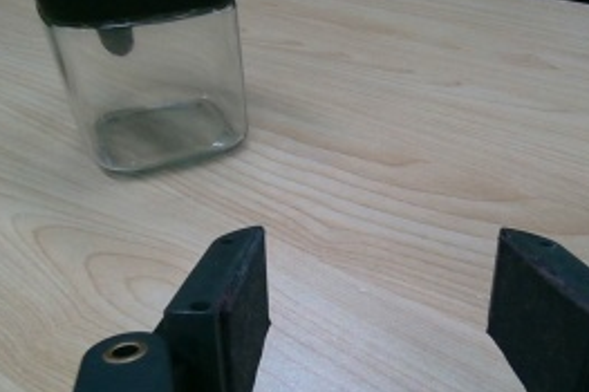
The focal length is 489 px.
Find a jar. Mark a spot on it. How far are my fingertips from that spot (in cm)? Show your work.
Where the fingertips would meet: at (378, 277), depth ≈ 11.2 cm
Jar: at (148, 75), depth ≈ 19.0 cm
Forward = object depth - fingertip depth = 19.0 - 11.2 = 7.8 cm
Right of the fingertips ≈ -8.4 cm
Down from the fingertips ≈ -7.5 cm
Total distance = sqrt(forward^2 + right^2 + down^2) = sqrt(7.8^2 + (-8.4)^2 + (-7.5)^2) = 13.7 cm
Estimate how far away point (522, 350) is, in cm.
9.1
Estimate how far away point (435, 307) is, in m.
0.16
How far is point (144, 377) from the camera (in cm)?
6.1
